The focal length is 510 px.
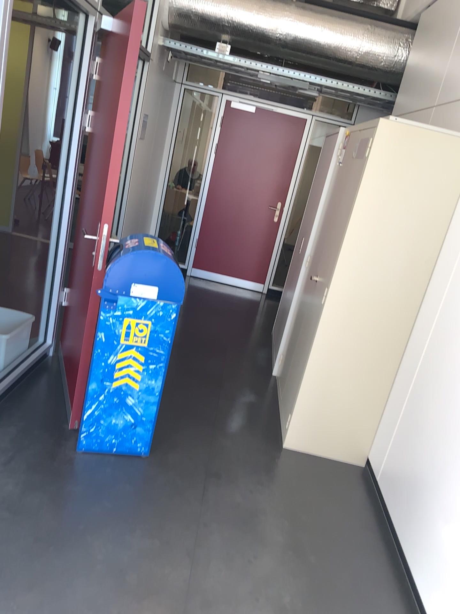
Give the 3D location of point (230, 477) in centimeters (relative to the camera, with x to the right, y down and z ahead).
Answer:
(-1, 89, 265)

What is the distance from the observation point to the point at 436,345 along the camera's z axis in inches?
95.8

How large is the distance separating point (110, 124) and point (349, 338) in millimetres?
1660

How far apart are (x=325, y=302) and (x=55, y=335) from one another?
1817 mm

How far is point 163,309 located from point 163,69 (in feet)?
11.0

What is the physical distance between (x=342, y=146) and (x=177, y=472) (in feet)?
7.03

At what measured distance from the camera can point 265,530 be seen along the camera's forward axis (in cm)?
234

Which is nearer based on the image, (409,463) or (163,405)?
(409,463)

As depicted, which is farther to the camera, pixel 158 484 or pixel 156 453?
pixel 156 453

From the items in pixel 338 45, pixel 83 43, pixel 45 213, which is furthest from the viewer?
pixel 338 45

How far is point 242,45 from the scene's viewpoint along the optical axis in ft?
14.5

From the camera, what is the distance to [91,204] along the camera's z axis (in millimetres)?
2648

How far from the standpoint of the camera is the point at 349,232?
2.68 metres

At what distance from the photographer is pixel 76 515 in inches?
85.4

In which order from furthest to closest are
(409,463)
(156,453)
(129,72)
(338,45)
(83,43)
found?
(338,45) → (83,43) → (156,453) → (409,463) → (129,72)

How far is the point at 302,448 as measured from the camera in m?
3.05

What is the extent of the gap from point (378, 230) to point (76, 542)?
2.03 m

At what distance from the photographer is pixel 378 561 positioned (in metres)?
2.31

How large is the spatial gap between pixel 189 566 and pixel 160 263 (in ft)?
4.20

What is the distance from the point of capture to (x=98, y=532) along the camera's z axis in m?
2.11

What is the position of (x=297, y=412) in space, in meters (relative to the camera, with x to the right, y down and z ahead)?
(0.39, 0.63, 3.00)

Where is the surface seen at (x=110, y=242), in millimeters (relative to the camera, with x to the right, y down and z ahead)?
(-572, -298, 2428)

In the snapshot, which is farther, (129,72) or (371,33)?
(371,33)
